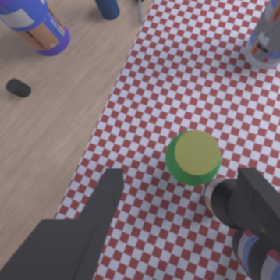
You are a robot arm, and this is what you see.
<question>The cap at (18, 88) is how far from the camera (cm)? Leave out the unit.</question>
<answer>28.7</answer>
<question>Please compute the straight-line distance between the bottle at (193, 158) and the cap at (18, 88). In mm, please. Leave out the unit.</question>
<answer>271</answer>
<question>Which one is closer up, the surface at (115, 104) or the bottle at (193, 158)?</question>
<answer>bottle at (193, 158)</answer>
